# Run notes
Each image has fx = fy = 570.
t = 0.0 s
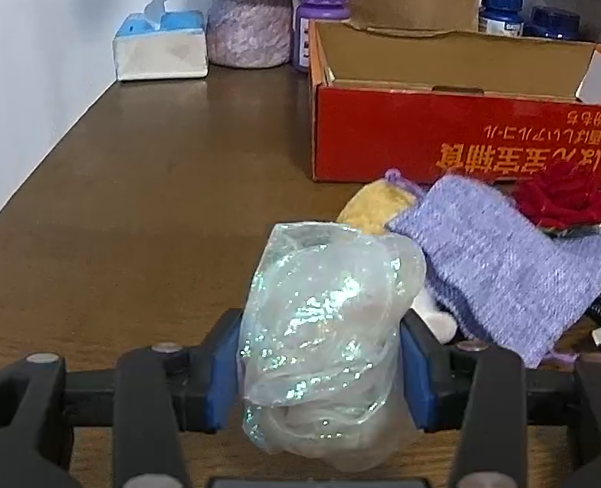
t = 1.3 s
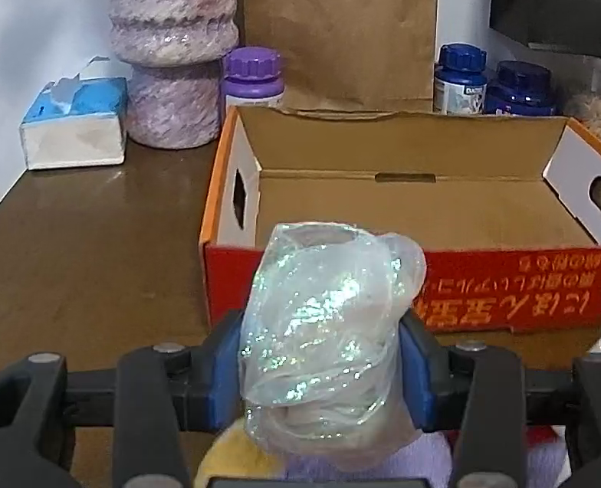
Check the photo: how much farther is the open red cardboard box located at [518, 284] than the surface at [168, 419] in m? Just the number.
0.242
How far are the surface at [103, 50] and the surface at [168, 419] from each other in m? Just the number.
0.634
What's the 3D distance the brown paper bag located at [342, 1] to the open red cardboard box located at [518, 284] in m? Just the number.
0.345
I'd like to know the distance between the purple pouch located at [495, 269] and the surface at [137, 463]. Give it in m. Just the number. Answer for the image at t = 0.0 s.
0.197
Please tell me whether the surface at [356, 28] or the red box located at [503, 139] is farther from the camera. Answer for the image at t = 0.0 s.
surface at [356, 28]
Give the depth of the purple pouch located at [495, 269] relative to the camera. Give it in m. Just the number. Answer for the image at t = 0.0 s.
0.235
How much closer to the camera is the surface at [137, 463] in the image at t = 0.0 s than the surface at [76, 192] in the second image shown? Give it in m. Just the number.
0.422
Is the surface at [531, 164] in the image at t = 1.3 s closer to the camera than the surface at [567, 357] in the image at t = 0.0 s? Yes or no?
No
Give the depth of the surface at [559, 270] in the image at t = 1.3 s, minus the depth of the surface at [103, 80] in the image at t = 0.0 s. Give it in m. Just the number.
-0.435
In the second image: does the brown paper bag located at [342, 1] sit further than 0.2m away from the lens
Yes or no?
Yes
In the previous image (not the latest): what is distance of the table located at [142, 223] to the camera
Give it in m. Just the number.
0.347
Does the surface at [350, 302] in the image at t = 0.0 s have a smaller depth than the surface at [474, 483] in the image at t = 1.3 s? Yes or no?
No
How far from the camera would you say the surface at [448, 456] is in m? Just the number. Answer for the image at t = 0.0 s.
0.207
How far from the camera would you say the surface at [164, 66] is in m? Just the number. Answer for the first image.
0.581
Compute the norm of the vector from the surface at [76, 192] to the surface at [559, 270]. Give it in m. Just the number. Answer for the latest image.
0.401
